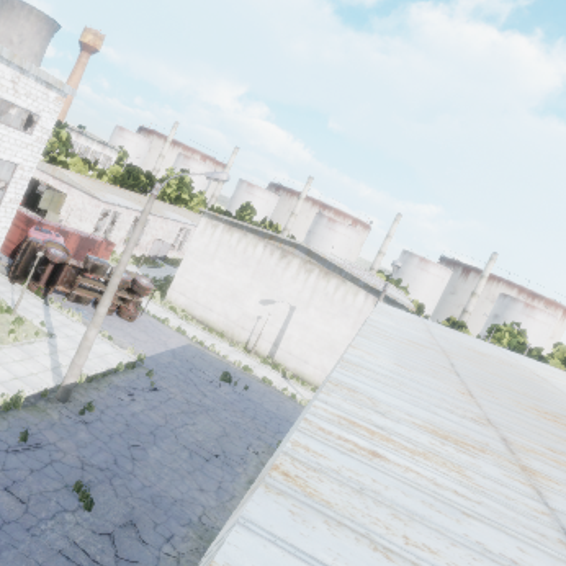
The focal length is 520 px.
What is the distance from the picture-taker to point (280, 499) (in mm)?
2524

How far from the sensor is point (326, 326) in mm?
38886

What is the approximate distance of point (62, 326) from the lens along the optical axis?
86.0 feet

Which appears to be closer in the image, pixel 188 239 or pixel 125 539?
pixel 125 539

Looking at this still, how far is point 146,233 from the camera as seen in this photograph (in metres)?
54.6

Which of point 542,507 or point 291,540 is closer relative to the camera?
point 291,540

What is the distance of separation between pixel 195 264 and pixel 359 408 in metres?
36.9

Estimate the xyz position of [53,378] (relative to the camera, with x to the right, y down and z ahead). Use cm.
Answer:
(-934, 385, 2061)

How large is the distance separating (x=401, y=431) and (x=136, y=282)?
29065 mm

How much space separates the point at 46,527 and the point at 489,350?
44.2 ft

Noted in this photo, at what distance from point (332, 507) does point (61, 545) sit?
43.1 feet

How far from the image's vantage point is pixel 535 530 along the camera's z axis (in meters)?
3.53

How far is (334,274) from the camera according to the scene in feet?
127

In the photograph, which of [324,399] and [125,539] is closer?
[324,399]

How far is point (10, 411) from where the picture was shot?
17.0m

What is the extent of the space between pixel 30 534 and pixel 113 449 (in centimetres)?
543

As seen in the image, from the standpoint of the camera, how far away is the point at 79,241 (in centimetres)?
3440

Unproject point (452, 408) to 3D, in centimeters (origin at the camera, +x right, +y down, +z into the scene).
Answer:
(175, 129, 621)

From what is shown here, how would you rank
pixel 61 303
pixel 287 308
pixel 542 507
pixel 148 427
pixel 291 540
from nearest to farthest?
pixel 291 540 < pixel 542 507 < pixel 148 427 < pixel 61 303 < pixel 287 308

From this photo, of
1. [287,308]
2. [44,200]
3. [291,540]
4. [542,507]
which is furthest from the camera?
[44,200]

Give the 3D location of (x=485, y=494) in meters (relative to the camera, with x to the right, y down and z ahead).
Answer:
(1.24, 1.31, 3.79)

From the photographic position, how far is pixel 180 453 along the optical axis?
2048cm

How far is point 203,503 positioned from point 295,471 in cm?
1685
